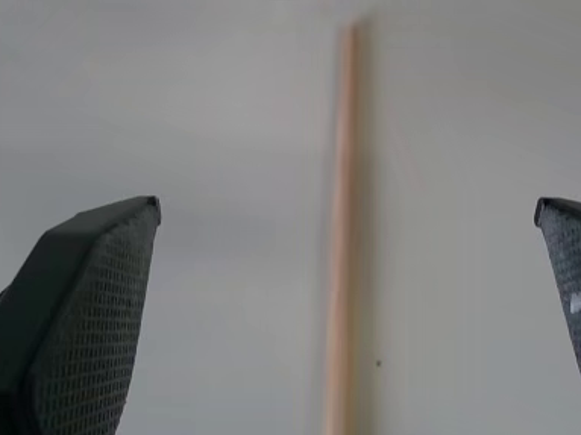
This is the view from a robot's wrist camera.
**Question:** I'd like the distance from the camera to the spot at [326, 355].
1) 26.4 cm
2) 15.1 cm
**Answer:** 2) 15.1 cm

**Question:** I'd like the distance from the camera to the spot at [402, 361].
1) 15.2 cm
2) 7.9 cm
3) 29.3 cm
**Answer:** 1) 15.2 cm

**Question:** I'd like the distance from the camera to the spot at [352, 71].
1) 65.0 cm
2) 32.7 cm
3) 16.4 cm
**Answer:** 3) 16.4 cm

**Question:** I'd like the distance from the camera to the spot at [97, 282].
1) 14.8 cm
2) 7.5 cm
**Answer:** 2) 7.5 cm

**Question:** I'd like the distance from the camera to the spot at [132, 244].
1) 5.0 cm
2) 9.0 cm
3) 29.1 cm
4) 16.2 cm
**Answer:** 2) 9.0 cm

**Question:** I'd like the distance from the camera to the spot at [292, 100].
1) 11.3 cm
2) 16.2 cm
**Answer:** 2) 16.2 cm

